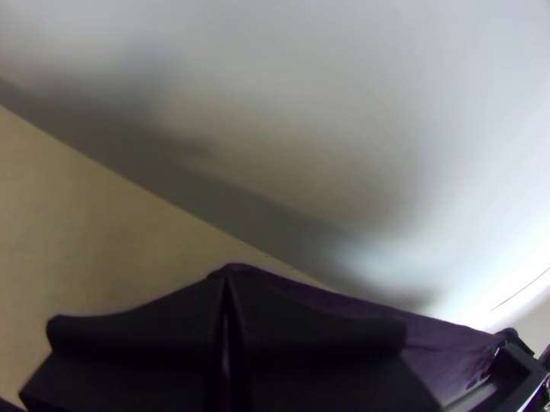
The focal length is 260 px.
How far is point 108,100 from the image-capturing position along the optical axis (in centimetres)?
23.3

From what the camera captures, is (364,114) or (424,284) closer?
(364,114)

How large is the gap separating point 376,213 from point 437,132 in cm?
14.8

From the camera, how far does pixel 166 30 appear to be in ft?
0.62

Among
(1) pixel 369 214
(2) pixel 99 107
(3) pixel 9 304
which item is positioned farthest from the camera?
(1) pixel 369 214

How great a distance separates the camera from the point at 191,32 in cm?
19.4

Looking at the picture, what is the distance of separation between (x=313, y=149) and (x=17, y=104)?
15.63 inches

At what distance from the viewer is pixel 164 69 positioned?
218 mm

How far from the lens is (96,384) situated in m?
0.03

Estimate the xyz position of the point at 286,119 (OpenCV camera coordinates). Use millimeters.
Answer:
(14, -90, 266)

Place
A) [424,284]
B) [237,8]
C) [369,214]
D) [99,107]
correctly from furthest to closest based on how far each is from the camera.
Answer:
[424,284], [369,214], [99,107], [237,8]

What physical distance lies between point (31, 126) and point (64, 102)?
0.13 metres

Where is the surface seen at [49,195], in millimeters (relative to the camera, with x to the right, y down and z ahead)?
(-139, -7, 120)

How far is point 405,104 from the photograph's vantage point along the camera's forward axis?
250 millimetres

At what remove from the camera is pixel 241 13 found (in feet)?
0.61

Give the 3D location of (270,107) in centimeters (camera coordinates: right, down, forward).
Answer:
(-0.2, -10.0, 25.7)

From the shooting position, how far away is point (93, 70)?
20.4 centimetres

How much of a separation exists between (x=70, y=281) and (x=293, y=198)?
0.903ft

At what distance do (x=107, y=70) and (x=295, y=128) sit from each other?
21.2 cm

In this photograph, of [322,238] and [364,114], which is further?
[322,238]

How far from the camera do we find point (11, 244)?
3.47 inches

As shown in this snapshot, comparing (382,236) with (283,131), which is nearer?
(283,131)

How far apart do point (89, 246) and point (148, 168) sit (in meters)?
0.20
